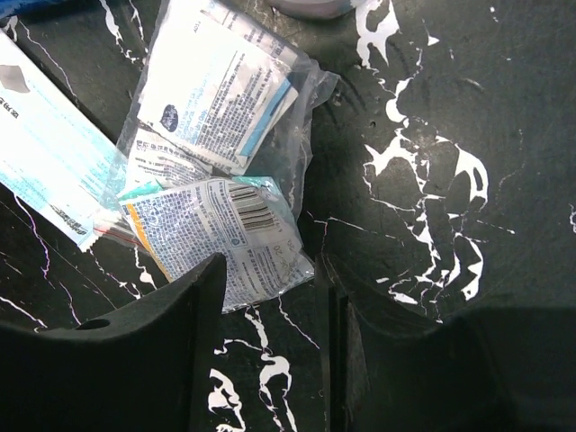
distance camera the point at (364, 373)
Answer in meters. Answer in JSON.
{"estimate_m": 0.063}
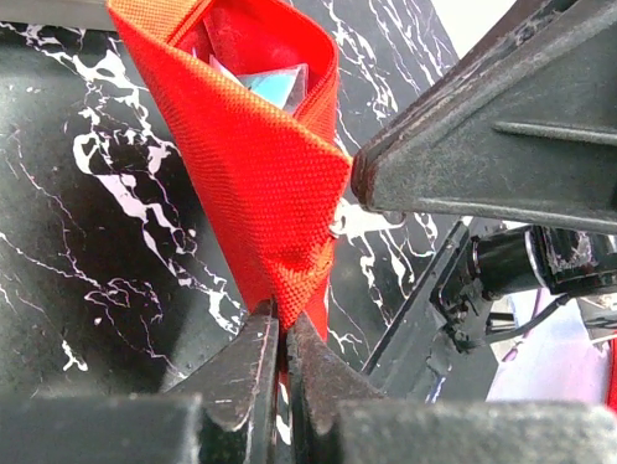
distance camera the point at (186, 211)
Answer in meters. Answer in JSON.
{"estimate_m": 0.266}
